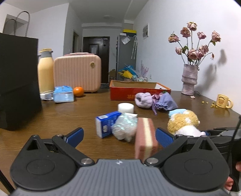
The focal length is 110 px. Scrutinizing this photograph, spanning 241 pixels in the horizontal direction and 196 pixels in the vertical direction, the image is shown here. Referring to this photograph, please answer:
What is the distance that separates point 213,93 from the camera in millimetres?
692

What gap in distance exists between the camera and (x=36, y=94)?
1.353ft

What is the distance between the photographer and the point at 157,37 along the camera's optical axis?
1685 millimetres

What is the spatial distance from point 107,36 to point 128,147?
16.382 feet

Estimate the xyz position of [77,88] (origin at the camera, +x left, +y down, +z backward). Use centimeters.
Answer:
(23.9, -6.9, -59.7)

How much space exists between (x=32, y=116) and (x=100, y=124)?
0.314 m

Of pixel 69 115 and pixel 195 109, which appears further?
pixel 195 109

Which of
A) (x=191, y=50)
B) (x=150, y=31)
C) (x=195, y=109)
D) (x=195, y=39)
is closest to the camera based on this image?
(x=195, y=109)

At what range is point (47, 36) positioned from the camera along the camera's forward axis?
6.993 feet

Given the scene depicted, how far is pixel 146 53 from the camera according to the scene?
2.292 meters

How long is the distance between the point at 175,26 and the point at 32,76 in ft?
5.173

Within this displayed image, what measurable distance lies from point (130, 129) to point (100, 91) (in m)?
0.515

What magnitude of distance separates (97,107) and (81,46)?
460.7cm

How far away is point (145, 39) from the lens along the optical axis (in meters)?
2.261

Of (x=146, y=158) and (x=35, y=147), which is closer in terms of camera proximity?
(x=35, y=147)

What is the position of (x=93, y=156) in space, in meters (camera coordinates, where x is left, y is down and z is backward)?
(0.057, 0.120, -0.219)

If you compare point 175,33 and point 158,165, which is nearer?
point 158,165

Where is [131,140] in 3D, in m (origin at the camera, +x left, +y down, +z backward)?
(-0.030, 0.101, -0.279)

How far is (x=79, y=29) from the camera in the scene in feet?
11.722

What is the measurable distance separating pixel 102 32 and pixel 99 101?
4.719m

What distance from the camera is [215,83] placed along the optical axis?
661 millimetres

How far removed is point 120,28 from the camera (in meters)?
4.107

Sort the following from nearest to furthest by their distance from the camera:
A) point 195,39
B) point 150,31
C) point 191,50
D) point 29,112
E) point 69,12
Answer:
point 29,112 < point 191,50 < point 195,39 < point 150,31 < point 69,12
